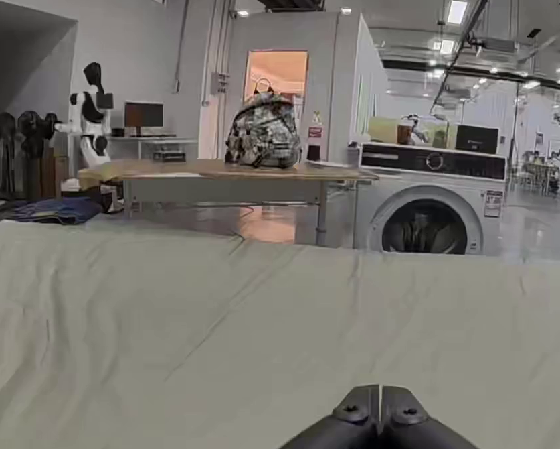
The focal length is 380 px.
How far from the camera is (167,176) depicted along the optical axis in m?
1.139

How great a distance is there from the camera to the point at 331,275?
2.539 ft

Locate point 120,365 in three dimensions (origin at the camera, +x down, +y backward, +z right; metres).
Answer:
(0.176, -0.453, -0.213)

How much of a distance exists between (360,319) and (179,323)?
0.934 ft

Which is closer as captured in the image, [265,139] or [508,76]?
[265,139]

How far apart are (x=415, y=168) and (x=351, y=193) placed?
275 mm

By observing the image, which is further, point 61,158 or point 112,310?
point 61,158

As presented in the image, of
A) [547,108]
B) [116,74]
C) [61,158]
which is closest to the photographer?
[61,158]

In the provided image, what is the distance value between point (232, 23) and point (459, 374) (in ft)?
23.875

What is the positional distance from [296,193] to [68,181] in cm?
339.9

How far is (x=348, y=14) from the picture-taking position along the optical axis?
5.887 m

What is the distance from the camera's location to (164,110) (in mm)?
6348

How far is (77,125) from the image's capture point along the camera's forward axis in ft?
11.767

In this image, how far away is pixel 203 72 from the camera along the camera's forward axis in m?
6.103

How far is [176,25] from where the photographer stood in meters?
6.046

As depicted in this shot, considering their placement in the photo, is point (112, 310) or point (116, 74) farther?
point (116, 74)

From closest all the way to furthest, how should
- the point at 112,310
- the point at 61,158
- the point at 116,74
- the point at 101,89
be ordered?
the point at 112,310
the point at 101,89
the point at 61,158
the point at 116,74

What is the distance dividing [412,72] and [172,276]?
7.860 metres

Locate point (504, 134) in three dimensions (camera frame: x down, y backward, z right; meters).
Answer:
(-1.841, -6.485, 4.389)

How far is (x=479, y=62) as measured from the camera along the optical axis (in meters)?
6.755

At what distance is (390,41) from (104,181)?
7949 millimetres

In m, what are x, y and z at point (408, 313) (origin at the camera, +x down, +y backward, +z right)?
(0.149, -0.594, 0.209)

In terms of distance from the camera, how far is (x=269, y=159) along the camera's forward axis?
137.8 centimetres
